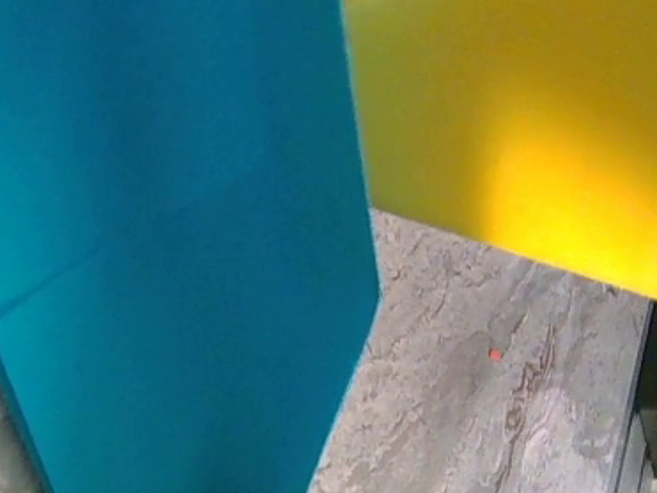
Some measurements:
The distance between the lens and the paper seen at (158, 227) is 8cm.
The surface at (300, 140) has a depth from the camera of 7cm.
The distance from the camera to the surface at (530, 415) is 20cm.
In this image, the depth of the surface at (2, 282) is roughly 7cm.
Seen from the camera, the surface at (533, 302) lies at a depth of 22cm.
